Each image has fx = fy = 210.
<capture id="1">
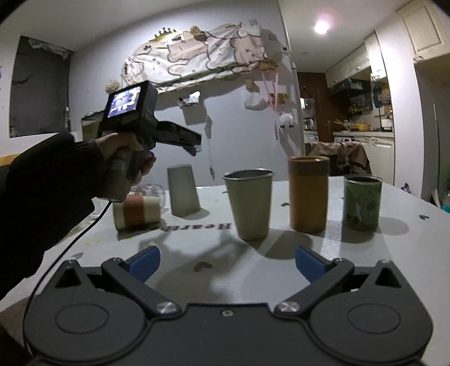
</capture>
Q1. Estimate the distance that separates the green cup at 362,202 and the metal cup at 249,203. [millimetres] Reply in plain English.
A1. The actual distance between the green cup at 362,202 and the metal cup at 249,203 is close to 183mm.

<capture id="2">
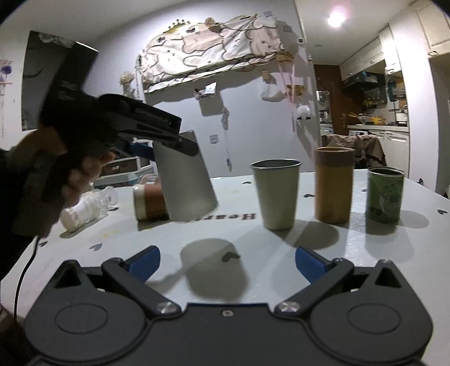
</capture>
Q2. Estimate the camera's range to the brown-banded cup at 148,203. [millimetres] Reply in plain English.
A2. From the lens, the brown-banded cup at 148,203 is about 398mm away.

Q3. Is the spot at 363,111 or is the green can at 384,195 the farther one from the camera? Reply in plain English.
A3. Given the spot at 363,111 and the green can at 384,195, the farther one from the lens is the spot at 363,111.

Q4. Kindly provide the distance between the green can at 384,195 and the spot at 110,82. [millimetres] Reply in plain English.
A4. The distance from the green can at 384,195 to the spot at 110,82 is 1757mm.

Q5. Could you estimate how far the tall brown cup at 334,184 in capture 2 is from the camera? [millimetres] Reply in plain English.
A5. The distance between the lens and the tall brown cup at 334,184 in capture 2 is 297mm.

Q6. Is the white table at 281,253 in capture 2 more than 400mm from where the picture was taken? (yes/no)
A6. No

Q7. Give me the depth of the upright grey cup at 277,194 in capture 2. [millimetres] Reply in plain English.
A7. In camera coordinates, the upright grey cup at 277,194 in capture 2 has a depth of 301mm.

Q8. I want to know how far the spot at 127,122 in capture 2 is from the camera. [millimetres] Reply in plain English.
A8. Measured from the camera, the spot at 127,122 in capture 2 is 150mm away.

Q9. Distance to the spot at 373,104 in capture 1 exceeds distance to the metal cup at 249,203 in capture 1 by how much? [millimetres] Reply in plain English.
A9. The spot at 373,104 in capture 1 sits deeper in the scene than the metal cup at 249,203 in capture 1, by 1900mm.

